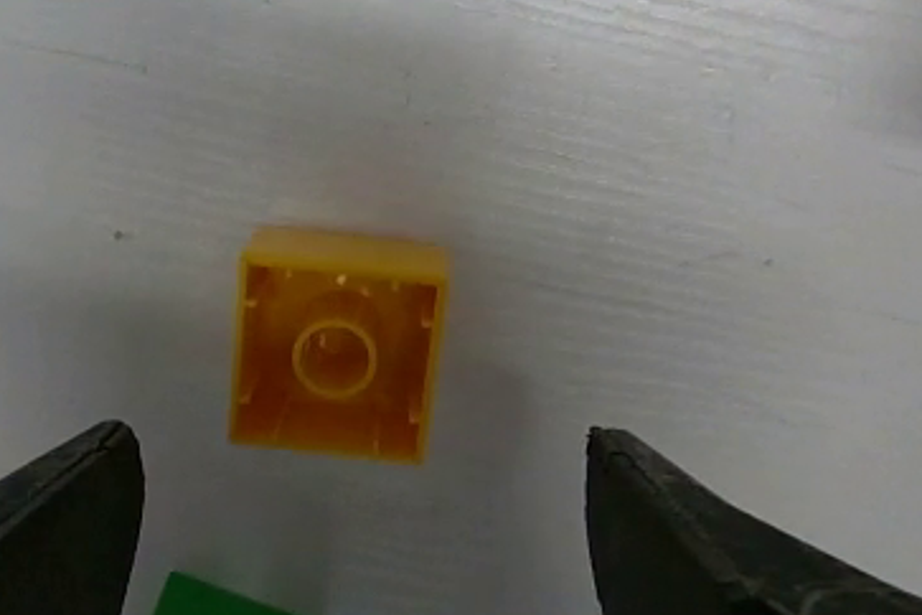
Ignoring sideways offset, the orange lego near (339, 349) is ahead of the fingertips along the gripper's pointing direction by 2 cm.
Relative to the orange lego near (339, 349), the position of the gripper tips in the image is lower.
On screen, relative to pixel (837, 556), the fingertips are higher.
